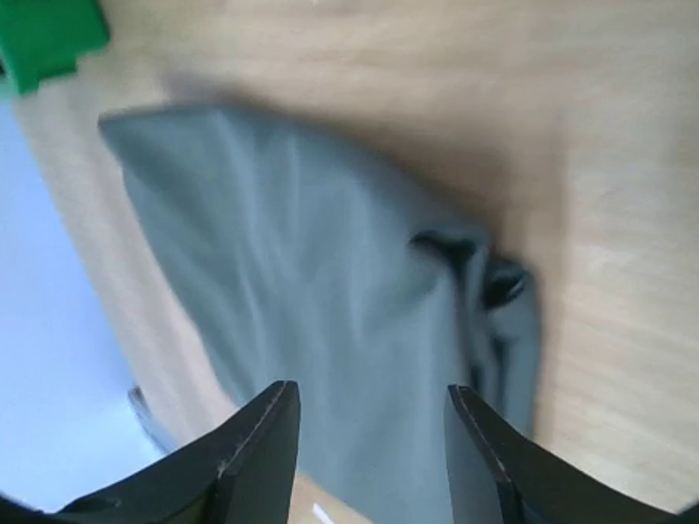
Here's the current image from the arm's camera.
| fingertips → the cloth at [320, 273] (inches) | 4.4 |
